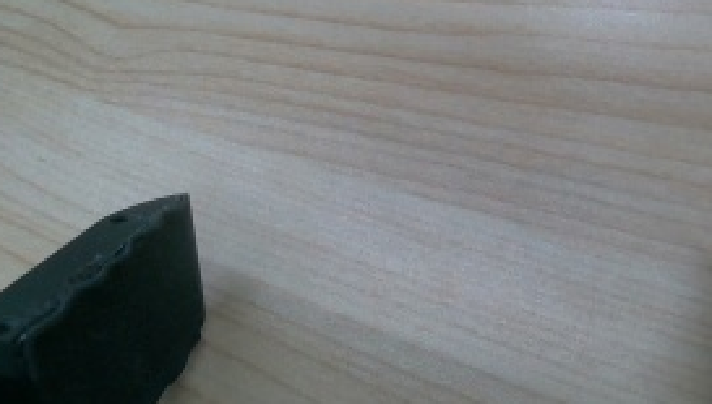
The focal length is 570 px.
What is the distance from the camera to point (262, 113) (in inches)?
4.62

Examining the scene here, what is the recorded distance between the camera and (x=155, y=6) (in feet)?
0.434

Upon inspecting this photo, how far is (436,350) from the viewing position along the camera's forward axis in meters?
0.095

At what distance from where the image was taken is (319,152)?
11.2cm

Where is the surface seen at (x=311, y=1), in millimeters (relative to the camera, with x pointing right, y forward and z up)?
(-10, 128, 45)

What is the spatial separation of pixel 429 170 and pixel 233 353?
0.047 m

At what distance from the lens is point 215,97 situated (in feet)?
0.395

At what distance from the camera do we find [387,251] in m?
0.103

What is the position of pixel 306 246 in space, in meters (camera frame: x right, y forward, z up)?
(-0.009, 0.105, -0.008)

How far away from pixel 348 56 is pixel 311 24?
0.012 metres

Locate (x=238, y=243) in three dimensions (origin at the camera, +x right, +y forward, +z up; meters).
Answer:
(-0.021, 0.107, -0.007)

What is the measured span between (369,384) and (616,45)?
0.086m

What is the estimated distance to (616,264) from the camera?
9.7 centimetres

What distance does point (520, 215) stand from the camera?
10.3cm

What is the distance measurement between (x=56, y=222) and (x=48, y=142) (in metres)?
0.018

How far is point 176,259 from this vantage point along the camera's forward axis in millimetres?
81

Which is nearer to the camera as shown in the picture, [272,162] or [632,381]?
[632,381]

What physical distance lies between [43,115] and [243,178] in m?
0.045

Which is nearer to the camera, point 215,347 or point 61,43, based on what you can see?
point 215,347

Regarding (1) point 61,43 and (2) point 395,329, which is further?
(1) point 61,43

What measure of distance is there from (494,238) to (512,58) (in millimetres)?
41
